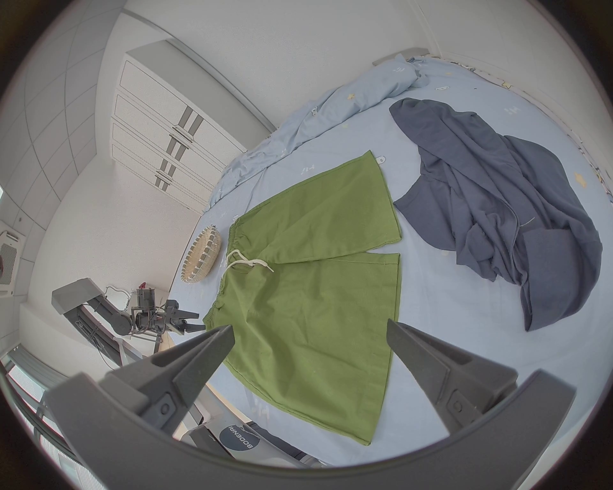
How far into the scene is the point at 308,297, counting from the camera (inches)? Format: JSON

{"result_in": 11.0}

The point at 302,131 is less than 50 in from camera, true? Format: JSON

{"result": true}

How far away from the viewer does the point at 433,166 sit (inches)? Format: JSON

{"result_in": 9.3}

